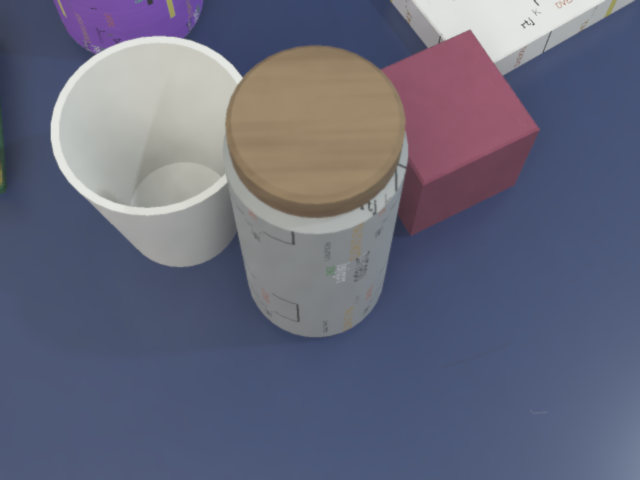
Q: Let me know the depth of the block at pixel column 457, row 130.
A: 39.1 cm
Q: Let me know the depth of the cup at pixel column 152, row 145.
A: 42.7 cm
Q: Let me know the depth of the spot at pixel column 350, row 221.
A: 29.9 cm
Q: Let me know the depth of the jar at pixel column 315, row 184.
A: 28.3 cm
